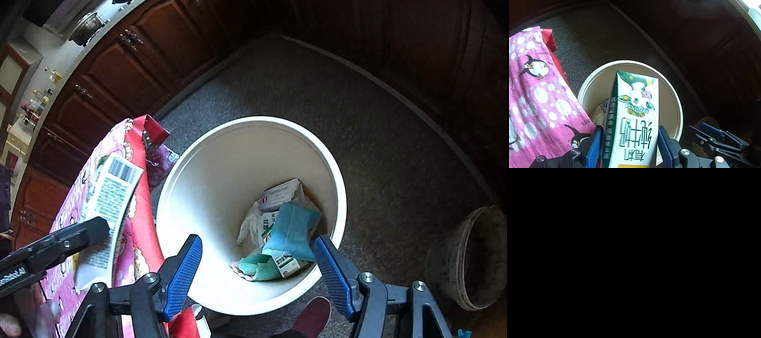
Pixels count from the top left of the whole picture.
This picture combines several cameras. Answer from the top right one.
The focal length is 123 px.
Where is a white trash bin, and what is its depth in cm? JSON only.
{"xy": [678, 108], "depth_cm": 32.1}
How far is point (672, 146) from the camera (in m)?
0.083
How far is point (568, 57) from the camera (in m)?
0.742
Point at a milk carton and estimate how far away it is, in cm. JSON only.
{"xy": [633, 128], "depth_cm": 10.1}
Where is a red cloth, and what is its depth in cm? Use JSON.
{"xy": [551, 39], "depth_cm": 25.1}
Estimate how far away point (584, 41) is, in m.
0.825
